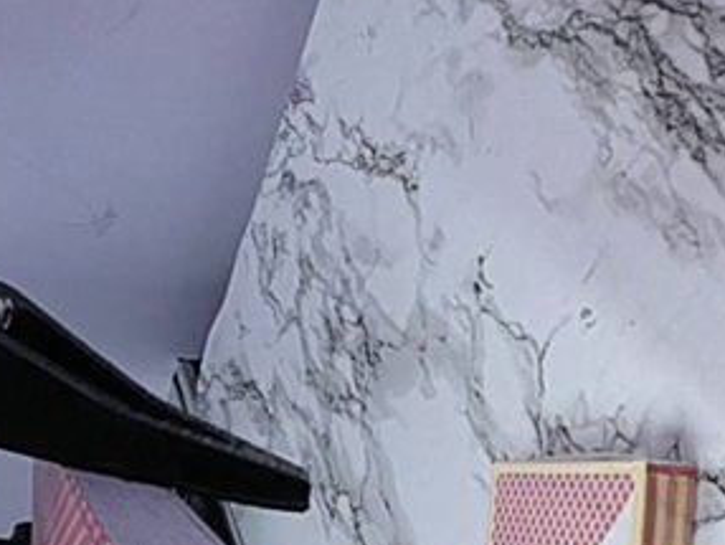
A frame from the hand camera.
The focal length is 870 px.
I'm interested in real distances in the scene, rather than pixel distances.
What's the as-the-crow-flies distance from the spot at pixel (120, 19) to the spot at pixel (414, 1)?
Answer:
roughly 211 mm
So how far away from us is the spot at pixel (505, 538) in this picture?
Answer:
roughly 247 mm
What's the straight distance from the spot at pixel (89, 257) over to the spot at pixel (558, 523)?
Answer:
roughly 435 mm
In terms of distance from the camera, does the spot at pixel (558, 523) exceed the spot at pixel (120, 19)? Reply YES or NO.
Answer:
NO
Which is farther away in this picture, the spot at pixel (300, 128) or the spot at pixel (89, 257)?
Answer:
the spot at pixel (89, 257)
